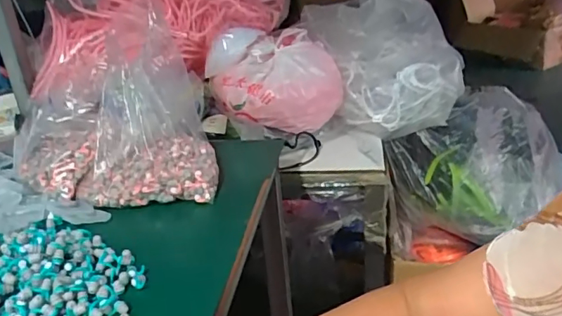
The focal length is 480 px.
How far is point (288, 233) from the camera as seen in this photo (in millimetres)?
963

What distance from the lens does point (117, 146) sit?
0.681m

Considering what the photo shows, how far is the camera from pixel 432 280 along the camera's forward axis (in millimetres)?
366

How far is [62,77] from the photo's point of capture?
804 millimetres

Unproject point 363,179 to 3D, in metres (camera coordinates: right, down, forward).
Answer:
(0.151, 0.039, 0.886)

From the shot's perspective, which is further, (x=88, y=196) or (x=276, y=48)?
(x=276, y=48)

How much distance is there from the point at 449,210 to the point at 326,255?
33.31 inches

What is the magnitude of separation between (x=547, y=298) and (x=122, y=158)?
22.14 inches

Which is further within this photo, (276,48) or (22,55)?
(276,48)

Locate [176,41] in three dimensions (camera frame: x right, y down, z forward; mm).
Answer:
(-201, -223, 926)

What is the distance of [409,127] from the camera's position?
0.970 metres

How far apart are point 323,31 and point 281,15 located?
0.136 m

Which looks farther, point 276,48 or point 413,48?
point 413,48

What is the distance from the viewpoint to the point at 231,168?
2.753ft

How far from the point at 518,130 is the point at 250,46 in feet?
1.801

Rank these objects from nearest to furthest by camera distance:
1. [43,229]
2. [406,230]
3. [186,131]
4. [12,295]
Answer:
[12,295]
[43,229]
[186,131]
[406,230]

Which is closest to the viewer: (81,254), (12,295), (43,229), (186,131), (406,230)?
(12,295)

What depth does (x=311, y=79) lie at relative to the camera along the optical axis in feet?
3.053

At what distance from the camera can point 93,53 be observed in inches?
33.45

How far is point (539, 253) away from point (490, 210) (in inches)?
26.27

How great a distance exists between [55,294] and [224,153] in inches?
16.58

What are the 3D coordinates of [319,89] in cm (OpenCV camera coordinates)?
(7.4, -13.2, 92.5)

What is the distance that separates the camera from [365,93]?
3.321 feet
